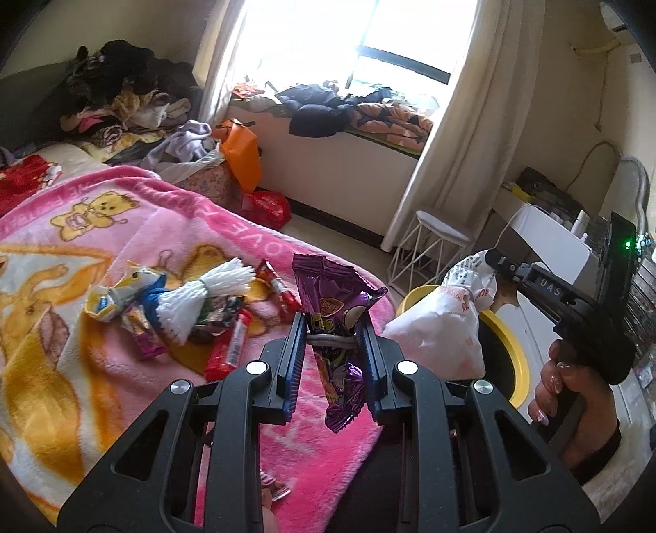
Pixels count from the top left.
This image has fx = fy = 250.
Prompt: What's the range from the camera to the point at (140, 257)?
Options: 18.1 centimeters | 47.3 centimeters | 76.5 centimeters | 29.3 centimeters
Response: 29.3 centimeters

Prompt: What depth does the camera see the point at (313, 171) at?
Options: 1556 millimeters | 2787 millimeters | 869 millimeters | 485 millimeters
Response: 1556 millimeters

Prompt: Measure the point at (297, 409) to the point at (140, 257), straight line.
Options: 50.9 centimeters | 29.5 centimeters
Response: 29.5 centimeters

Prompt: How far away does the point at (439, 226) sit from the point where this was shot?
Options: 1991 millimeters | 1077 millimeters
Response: 1077 millimeters

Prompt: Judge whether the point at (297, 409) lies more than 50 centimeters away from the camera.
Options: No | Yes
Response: No

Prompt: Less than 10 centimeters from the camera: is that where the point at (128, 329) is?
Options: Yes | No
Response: No

